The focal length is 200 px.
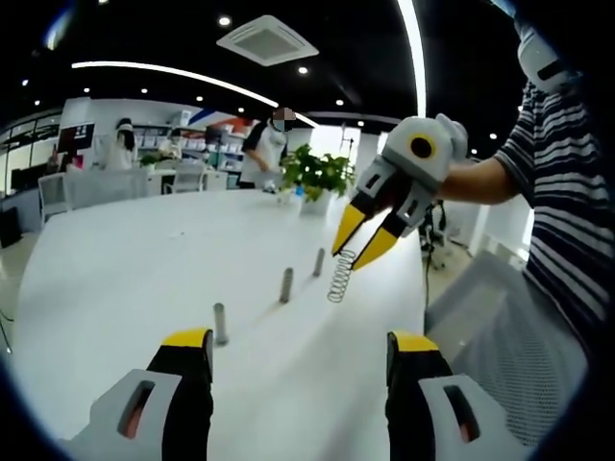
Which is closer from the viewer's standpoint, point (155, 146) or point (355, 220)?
point (355, 220)

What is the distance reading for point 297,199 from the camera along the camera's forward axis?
4.514 ft

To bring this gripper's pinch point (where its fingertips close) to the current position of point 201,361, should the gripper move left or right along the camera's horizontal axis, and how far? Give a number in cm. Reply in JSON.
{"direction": "left", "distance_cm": 4.9}

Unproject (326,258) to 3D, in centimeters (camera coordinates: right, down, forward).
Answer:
(5.7, 4.9, 49.7)

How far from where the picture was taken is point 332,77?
2937mm

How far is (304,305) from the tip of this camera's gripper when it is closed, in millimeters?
199

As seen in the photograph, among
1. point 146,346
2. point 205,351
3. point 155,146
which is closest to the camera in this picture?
point 205,351

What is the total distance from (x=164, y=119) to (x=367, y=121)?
516.0cm

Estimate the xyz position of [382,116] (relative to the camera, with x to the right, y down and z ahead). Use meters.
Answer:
(1.944, -2.973, 4.038)

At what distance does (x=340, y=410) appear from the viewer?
145 mm

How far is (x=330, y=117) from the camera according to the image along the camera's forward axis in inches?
194.83

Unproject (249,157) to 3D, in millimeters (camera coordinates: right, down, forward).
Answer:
(-442, -675, 1548)

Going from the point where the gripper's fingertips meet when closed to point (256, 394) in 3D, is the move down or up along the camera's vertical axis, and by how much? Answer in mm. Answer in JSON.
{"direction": "down", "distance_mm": 93}

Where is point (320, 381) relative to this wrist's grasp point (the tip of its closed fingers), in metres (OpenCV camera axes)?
(0.015, 0.095, 0.065)

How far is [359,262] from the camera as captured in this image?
17.0cm

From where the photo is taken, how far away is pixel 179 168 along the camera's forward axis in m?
2.37

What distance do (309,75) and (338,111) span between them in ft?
5.56

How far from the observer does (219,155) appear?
3.94m

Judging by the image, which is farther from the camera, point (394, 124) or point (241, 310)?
point (394, 124)

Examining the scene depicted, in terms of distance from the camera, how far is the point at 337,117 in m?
4.84

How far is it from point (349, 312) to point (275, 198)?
1.06 meters

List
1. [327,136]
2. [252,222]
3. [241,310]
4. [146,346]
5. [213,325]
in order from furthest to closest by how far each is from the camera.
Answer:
[327,136] > [252,222] > [241,310] > [213,325] > [146,346]

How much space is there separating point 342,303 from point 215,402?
25.2 cm

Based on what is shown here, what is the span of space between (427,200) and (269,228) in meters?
0.53

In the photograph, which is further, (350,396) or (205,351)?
(350,396)

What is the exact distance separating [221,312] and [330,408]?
5.86 inches

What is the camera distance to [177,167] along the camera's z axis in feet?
7.68
